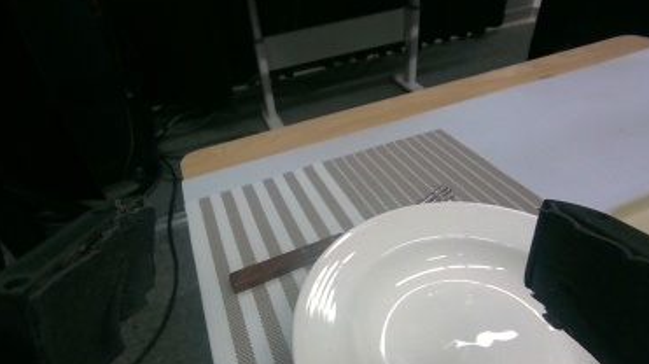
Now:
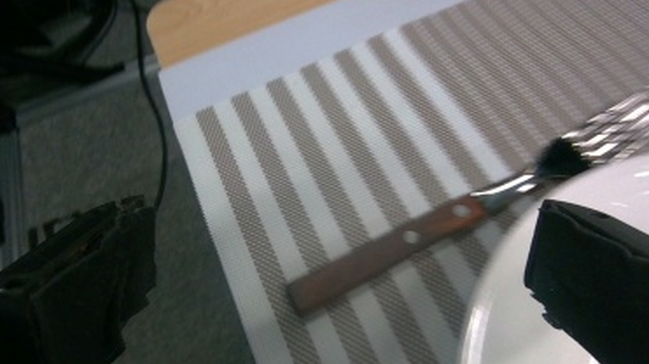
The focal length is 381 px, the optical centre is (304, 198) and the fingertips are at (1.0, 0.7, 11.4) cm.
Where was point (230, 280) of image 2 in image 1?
[199, 275]
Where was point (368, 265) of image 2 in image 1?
[277, 264]
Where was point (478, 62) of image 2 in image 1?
[361, 177]
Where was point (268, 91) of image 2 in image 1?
[242, 190]
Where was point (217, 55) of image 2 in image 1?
[218, 173]
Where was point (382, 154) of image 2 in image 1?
[300, 219]
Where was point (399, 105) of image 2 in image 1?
[314, 197]
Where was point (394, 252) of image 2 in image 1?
[295, 260]
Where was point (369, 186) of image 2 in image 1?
[289, 233]
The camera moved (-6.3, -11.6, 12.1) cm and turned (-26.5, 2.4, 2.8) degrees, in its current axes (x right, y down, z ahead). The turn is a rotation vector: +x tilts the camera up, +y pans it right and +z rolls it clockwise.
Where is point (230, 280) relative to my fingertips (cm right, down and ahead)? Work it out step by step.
Same point in image 1: (199, 275)
Lens distortion: small
Without the rotation = (199, 275) rotated by (26.5, -2.4, -2.8) degrees = (180, 101)
Disparity in y = 101 - 280 = -179 px
Pixels from centre = 101 - 198 = -97 px
Depth = (focal length * move down - pixels from centre * move ahead) / disparity = (381 * (-11.6) - (-97) * 12.1) / (-179) = (-4419.6 - (-1173.7)) / (-179) = -3245.9 / (-179) = 18.1 cm
Right of the camera = (x - centre x) * depth / focal length = (230 - 304) * 18.1 / 381 = -3.5 cm
Down from the camera = (y - centre y) * depth / focal length = (280 - 198) * 18.1 / 381 = 3.9 cm
From the fingertips = (right, down, depth) - fingertips = (-3.5, 3.9, 18.1) - (1.0, 0.7, 11.4) = (-4.5, 3.2, 6.7) cm
Would closing now pinch that exact spot? no
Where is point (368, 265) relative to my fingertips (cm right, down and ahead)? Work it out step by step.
Same point in image 1: (277, 264)
Lens distortion: small
Without the rotation = (277, 264) rotated by (26.5, -2.4, -2.8) degrees = (259, 86)
Disparity in y = 86 - 265 = -179 px
Pixels from centre = 86 - 198 = -112 px
Depth = (focal length * move down - pixels from centre * move ahead) / disparity = (381 * (-11.6) - (-112) * 12.1) / (-179) = (-4419.6 - (-1355.2)) / (-179) = -3064.4 / (-179) = 17.1 cm
Right of the camera = (x - centre x) * depth / focal length = (368 - 304) * 17.1 / 381 = 2.9 cm
Down from the camera = (y - centre y) * depth / focal length = (265 - 198) * 17.1 / 381 = 3.0 cm
From the fingertips = (right, down, depth) - fingertips = (2.9, 3.0, 17.1) - (1.0, 0.7, 11.4) = (1.9, 2.3, 5.7) cm
Would closing now pinch that exact spot? no
